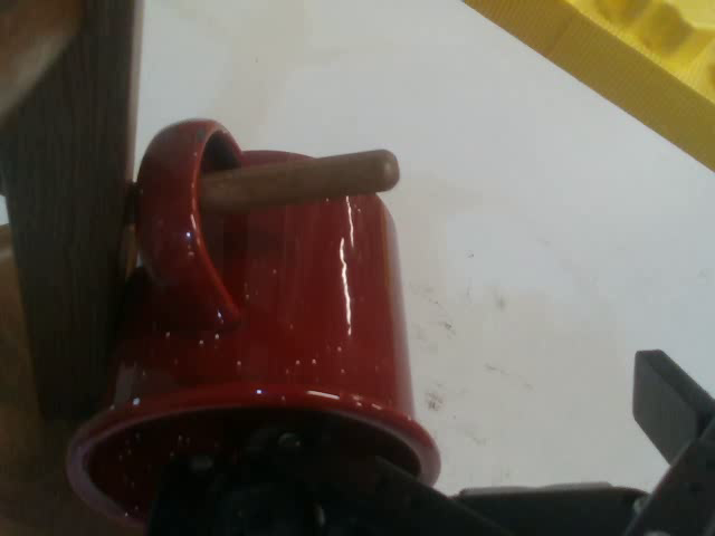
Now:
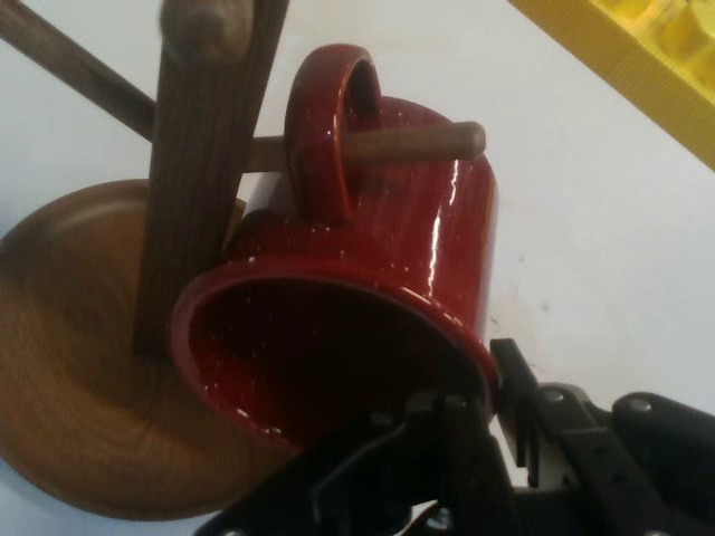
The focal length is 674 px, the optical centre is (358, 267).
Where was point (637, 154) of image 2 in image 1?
[583, 129]
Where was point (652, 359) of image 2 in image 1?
[619, 344]
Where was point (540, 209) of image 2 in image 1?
[486, 199]
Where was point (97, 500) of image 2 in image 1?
out of view
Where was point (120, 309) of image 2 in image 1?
[22, 368]
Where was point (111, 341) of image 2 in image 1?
[14, 405]
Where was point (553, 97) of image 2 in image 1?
[490, 79]
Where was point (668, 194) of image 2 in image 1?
[620, 168]
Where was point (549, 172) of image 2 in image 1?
[492, 159]
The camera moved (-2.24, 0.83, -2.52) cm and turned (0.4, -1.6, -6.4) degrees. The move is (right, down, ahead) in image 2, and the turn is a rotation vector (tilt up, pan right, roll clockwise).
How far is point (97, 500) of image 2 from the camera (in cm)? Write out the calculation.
Match in image 1: out of view, so can't triangulate
Depth ≈ 24.4 cm
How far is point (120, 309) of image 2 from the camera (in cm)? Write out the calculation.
Match in image 1: (22, 368)
Lens distortion: small
With the camera's turn undone = (22, 368) rotated by (-0.4, 1.6, 6.4) degrees = (36, 335)
Disparity in x = 36 - 120 = -84 px
Pixels from centre = 36 - 358 = -322 px
Depth = (focal length · move right - pixels from centre · move ahead) / disparity = (674 · (-2.24) - (-322) · (-2.52)) / (-84) = (-1509.76 - 811.44) / (-84) = -2321.2 / (-84) = 27.6 cm
